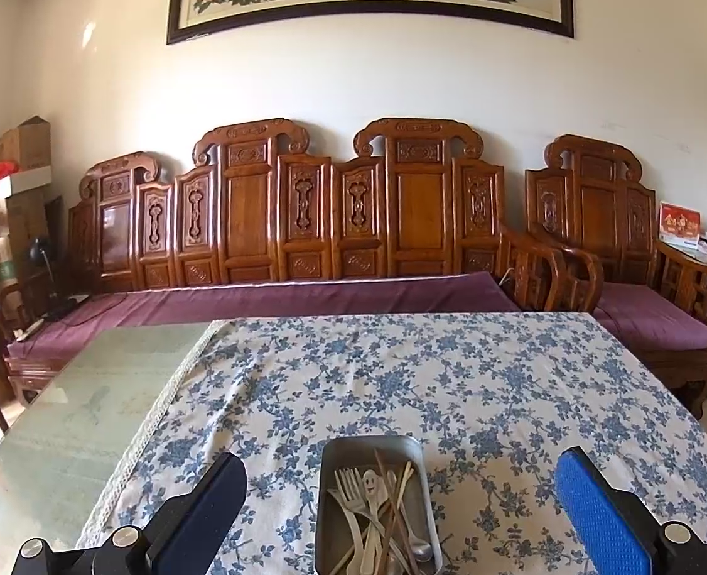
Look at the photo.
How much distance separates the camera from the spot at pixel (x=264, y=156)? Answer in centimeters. 154 cm or so.
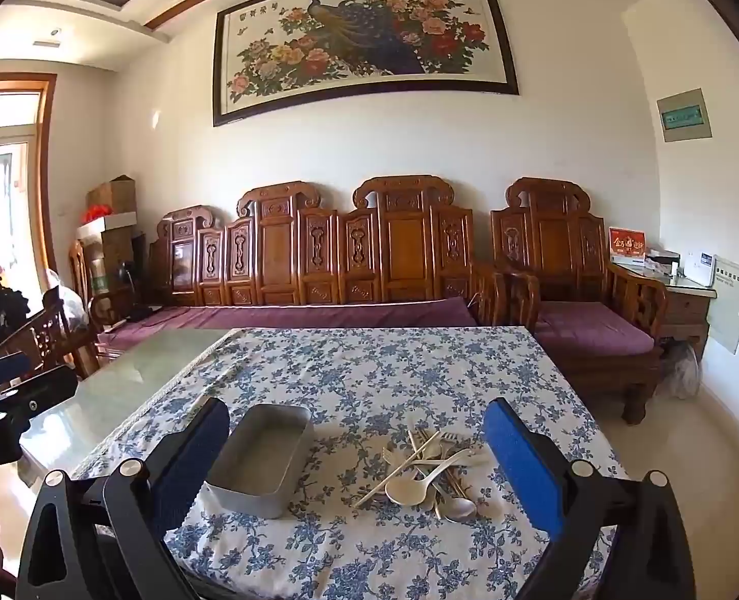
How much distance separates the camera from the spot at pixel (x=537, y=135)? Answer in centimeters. 139 cm or so.
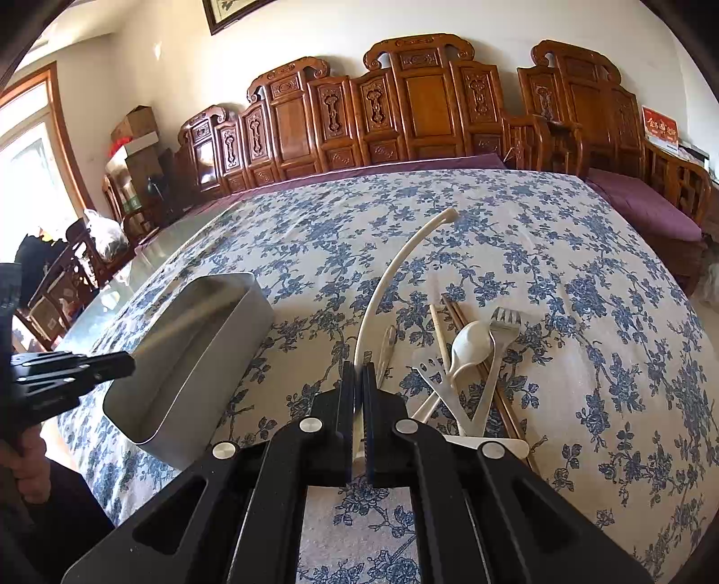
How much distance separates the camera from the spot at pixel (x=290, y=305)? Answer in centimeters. 31 cm or so.
